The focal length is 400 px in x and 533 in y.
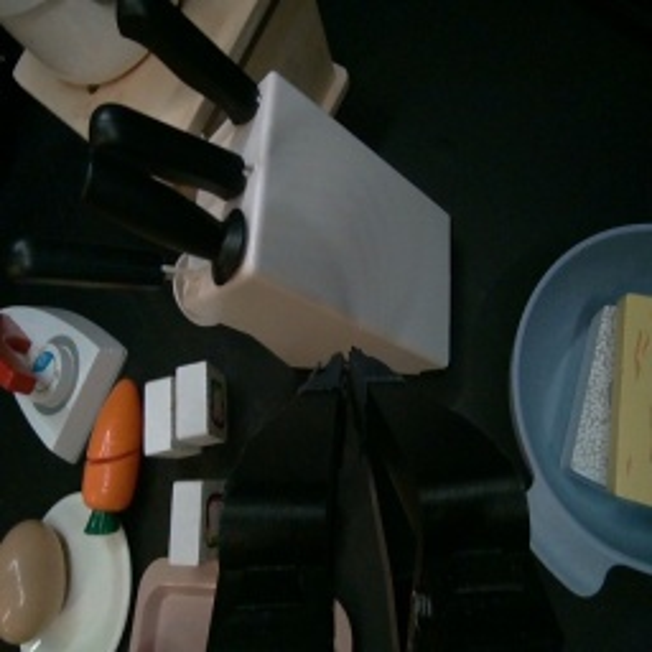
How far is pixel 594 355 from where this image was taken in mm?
221

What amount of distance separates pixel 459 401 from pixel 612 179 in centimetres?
15.1

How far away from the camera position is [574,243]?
0.858 feet

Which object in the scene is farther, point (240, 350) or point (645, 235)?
point (240, 350)

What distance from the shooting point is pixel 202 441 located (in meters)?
0.29

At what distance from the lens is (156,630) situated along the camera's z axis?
291 millimetres

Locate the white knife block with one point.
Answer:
[319, 243]

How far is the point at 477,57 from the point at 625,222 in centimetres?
14.7

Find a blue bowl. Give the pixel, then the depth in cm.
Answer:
[574, 306], 23.9 cm

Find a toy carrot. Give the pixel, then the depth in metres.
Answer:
(108, 439), 0.302 metres

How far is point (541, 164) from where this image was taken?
0.28 m

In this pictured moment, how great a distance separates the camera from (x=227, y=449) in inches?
12.01

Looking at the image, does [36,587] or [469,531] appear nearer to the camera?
[469,531]

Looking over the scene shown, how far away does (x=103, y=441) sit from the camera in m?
0.30

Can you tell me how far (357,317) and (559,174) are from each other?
181mm

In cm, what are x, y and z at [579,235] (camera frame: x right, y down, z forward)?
(16.8, -4.6, 26.2)

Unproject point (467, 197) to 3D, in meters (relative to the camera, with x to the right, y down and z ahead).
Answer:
(0.104, -0.071, 0.292)

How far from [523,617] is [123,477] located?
0.30m

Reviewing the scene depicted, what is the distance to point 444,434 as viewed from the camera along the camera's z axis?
87mm

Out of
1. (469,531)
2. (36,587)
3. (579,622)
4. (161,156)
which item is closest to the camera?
(469,531)
